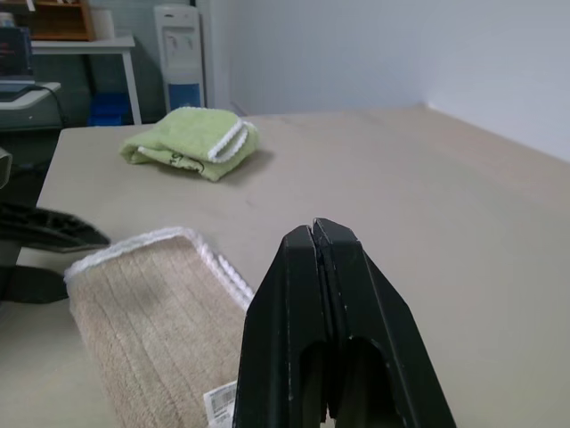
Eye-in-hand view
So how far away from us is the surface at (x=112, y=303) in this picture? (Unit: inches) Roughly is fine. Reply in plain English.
It's about 10 inches away.
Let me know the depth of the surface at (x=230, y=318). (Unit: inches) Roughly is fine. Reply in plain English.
Roughly 10 inches.
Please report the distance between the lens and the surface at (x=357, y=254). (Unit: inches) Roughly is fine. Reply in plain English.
It's roughly 3 inches from the lens.
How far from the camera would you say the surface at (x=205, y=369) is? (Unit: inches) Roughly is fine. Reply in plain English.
8 inches or so.
